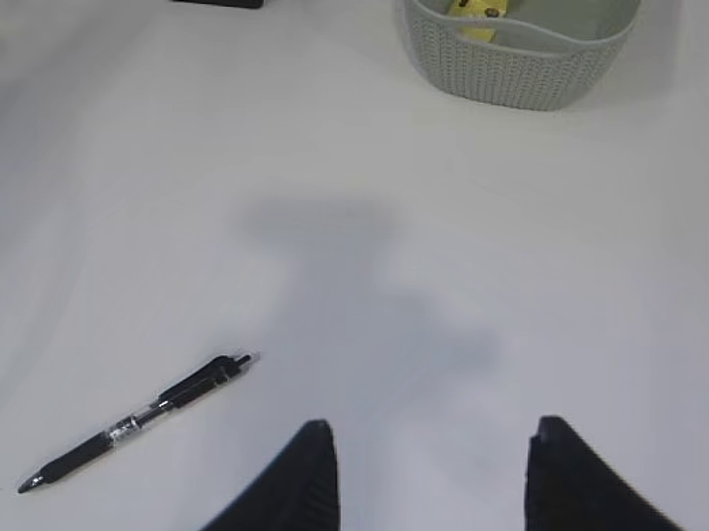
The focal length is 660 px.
Q: sideways move needed to align with the basket at x=551, y=47? Report lengths in metres.
A: right: 0.080m
Q: How close are the fingertips to the pen at x=223, y=368, distance-wise? Report lengths in metres.
A: around 0.317m
Q: How much up or down, in gripper terms, separates the jaws' aim from the basket at x=551, y=47? Report lengths in metres.
A: up: 0.045m
Q: Checking: how far is the basket at x=551, y=47 from my camera right now? Report lengths in metres.
A: around 0.404m
